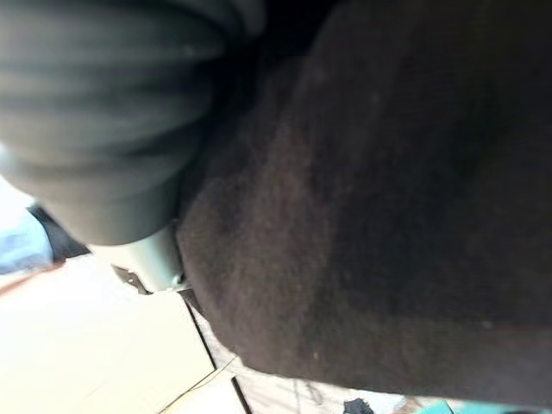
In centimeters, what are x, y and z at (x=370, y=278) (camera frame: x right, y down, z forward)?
(3.4, 2.0, 8.7)

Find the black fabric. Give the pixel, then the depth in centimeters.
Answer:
(388, 216), 8.3 centimeters

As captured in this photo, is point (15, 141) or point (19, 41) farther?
point (15, 141)

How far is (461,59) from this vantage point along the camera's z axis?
0.222ft

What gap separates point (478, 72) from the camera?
0.218ft

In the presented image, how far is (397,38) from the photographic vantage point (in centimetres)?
7.4

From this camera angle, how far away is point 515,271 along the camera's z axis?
6.5 cm

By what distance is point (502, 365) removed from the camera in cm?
6.9

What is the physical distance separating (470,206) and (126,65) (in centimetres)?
10.3

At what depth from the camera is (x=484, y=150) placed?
0.068m

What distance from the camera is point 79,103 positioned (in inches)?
3.02

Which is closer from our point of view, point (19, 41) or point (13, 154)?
point (19, 41)

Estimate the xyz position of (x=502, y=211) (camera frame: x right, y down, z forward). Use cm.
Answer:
(6.0, -0.1, 6.7)

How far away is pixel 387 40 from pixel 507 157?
0.046 m

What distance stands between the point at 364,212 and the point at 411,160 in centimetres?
2.1

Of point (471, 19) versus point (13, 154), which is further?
point (13, 154)

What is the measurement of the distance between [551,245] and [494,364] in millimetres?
36

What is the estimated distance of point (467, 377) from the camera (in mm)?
76
